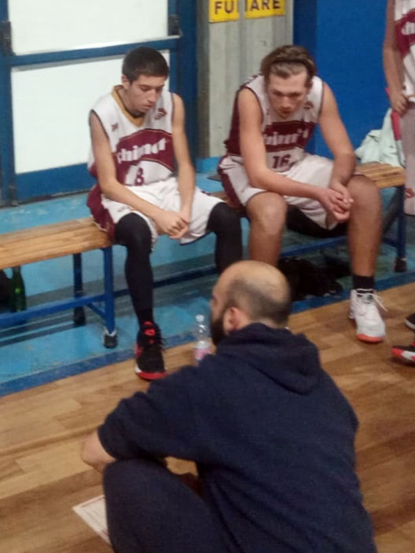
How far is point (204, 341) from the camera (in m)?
3.95
